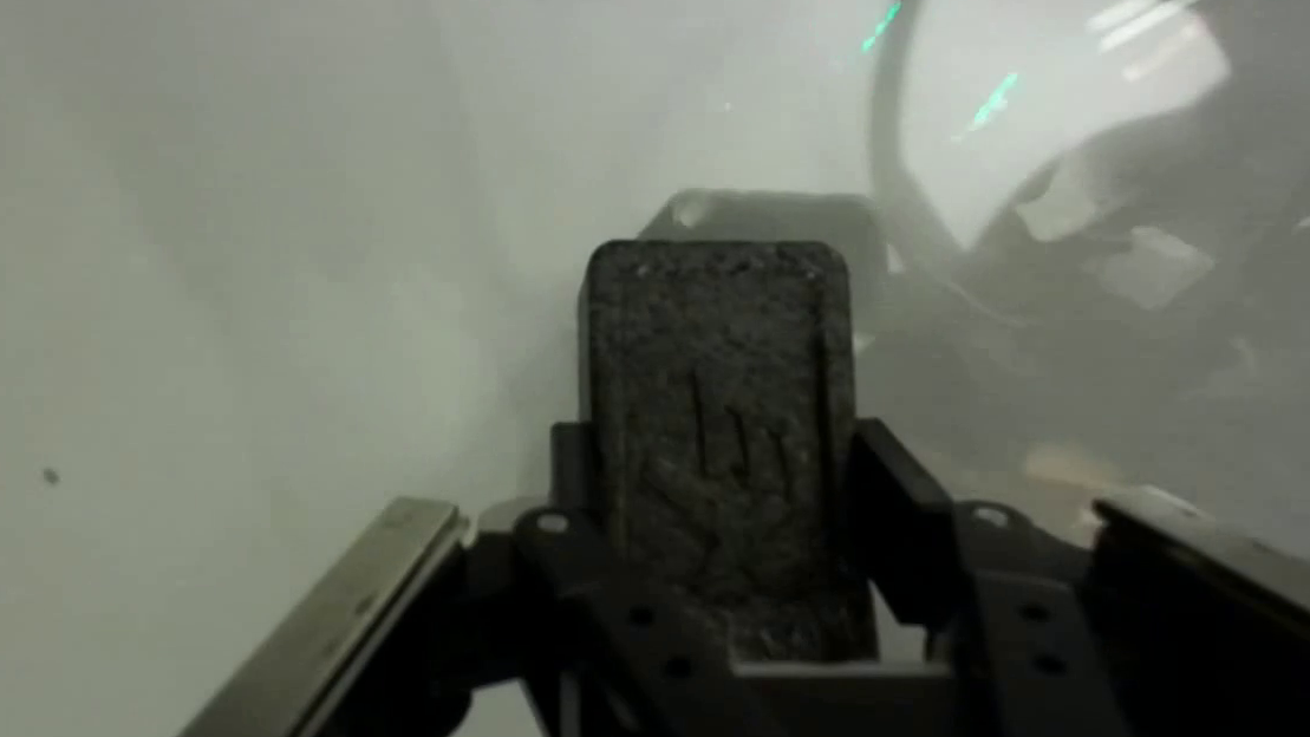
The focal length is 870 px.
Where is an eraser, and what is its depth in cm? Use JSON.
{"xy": [721, 340], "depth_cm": 16.6}
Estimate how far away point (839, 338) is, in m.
0.167
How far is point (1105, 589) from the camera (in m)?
0.118
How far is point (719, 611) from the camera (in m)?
0.151
